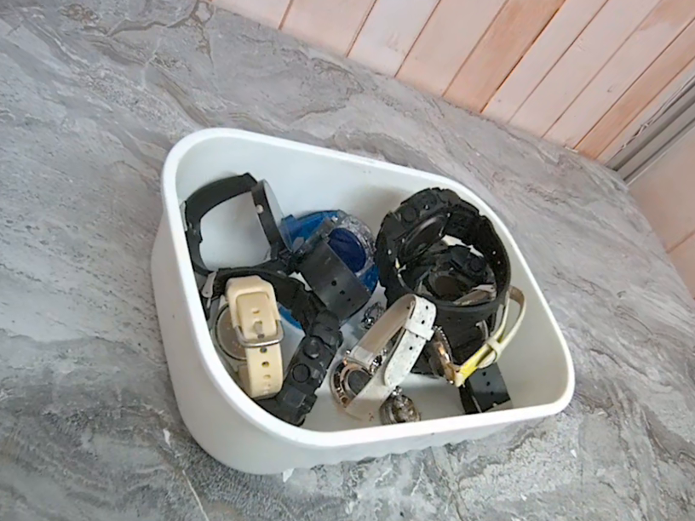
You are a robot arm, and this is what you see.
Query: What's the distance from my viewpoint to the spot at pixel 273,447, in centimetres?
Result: approximately 21.9 cm
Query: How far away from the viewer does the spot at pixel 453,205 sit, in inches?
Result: approximately 12.9 in
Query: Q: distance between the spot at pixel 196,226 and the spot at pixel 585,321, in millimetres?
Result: approximately 373 mm
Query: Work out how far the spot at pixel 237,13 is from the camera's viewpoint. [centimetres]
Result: approximately 49.8 cm
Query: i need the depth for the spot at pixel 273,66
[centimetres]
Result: approximately 48.0 cm
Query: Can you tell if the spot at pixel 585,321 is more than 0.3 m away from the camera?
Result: yes
